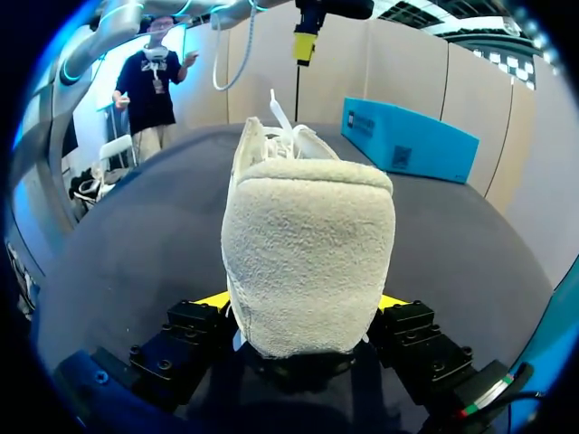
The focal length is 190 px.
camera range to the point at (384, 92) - 1.361 m
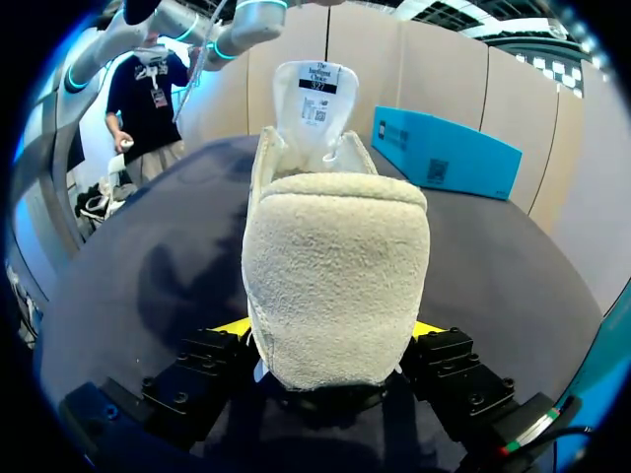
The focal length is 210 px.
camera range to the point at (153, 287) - 0.147 m
